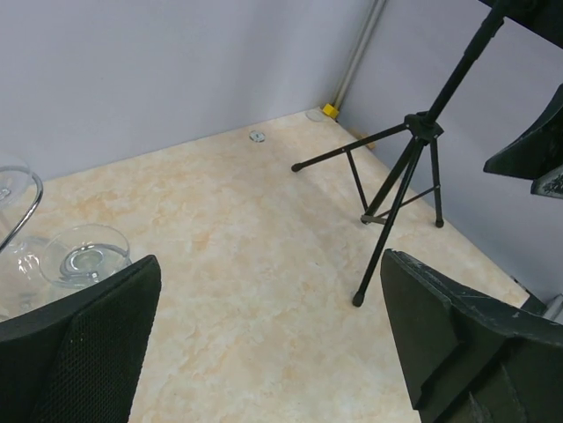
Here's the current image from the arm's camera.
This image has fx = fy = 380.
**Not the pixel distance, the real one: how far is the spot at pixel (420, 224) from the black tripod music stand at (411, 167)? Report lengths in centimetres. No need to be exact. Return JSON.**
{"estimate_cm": 27}

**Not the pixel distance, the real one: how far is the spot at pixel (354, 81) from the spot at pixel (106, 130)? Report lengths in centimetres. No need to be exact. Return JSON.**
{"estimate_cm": 67}

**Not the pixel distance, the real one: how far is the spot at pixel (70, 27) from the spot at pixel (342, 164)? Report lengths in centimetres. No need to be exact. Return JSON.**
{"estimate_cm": 63}

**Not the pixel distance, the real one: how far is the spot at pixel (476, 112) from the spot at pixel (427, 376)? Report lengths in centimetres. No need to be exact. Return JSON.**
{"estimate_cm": 86}

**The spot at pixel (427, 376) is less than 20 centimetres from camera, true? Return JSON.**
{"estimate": true}

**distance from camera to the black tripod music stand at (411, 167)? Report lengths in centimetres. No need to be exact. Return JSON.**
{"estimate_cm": 65}

